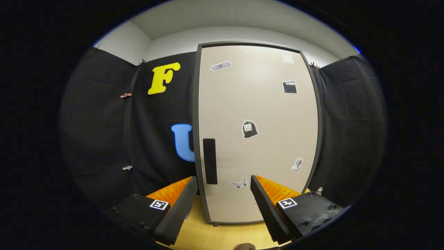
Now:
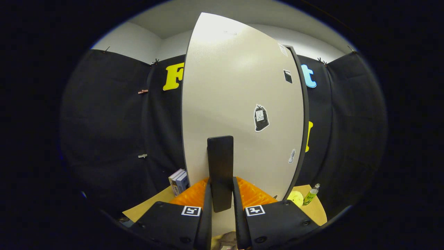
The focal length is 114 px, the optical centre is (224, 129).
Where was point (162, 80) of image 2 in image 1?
[148, 83]
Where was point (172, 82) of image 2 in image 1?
[158, 85]
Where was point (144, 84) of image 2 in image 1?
[128, 87]
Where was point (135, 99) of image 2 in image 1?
[118, 104]
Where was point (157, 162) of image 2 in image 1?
[144, 174]
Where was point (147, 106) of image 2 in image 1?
[131, 111]
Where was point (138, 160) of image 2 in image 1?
[123, 172]
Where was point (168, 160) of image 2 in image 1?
[154, 172]
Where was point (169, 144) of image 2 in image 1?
[155, 155]
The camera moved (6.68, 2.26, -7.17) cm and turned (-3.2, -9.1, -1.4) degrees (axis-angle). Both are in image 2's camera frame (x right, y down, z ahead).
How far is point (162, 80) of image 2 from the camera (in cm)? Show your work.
Same point in image 1: (148, 83)
Lens distortion: too large to triangulate
Depth by eye ≈ 86.4 cm
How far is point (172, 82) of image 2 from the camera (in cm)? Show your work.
Same point in image 1: (158, 85)
Lens distortion: too large to triangulate
Depth by eye ≈ 85.3 cm
